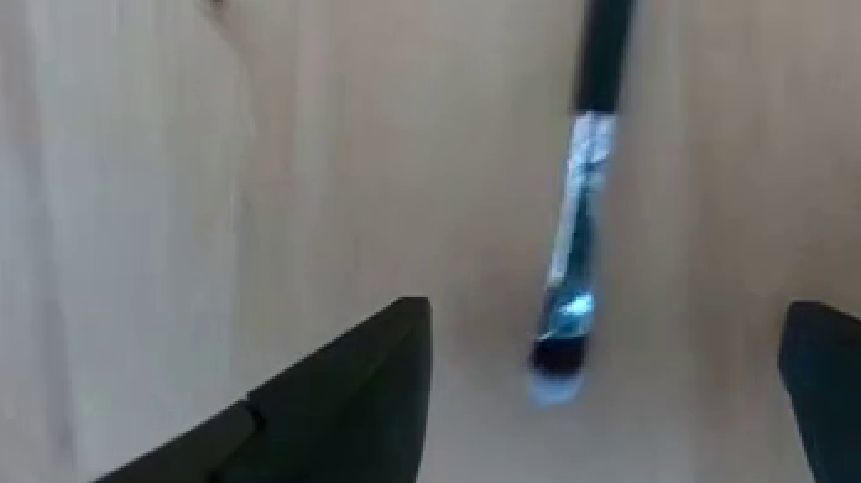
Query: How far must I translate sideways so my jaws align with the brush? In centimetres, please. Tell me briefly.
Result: For the brush: 0.8 cm left.
